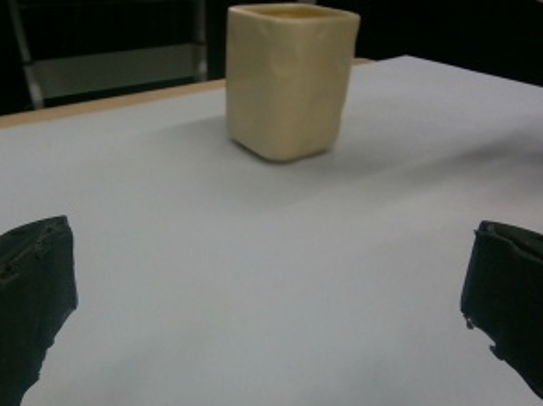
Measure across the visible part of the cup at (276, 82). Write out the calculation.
Physical size ~ 9.8 cm
Endpoints: (226, 82), (347, 82)
Size in pixels = 347 - 226 = 121 px
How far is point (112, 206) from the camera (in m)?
0.276
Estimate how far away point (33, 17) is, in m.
1.494
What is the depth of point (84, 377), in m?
0.167
